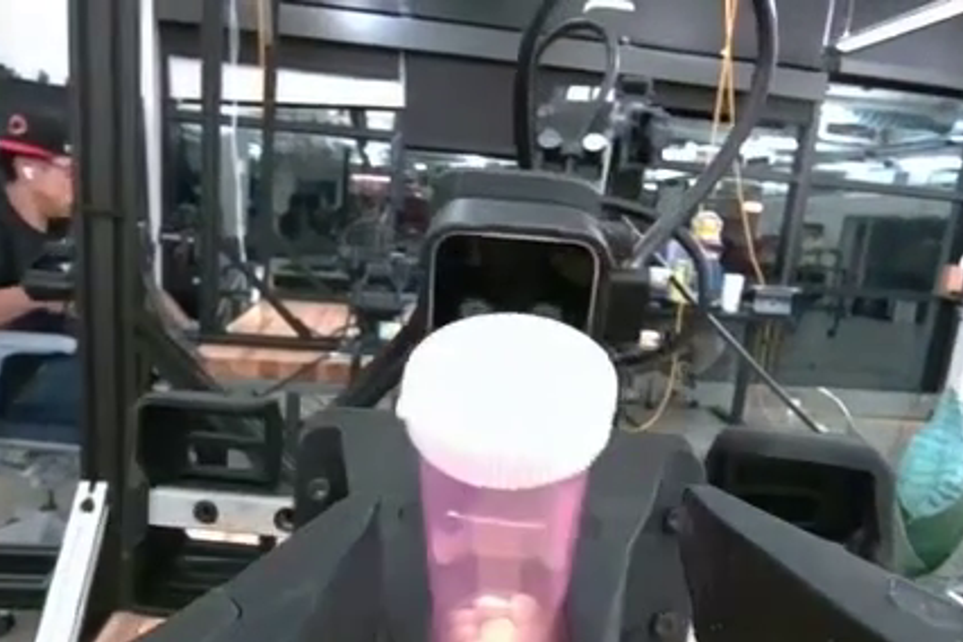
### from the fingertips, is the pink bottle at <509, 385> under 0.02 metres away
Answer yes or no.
No

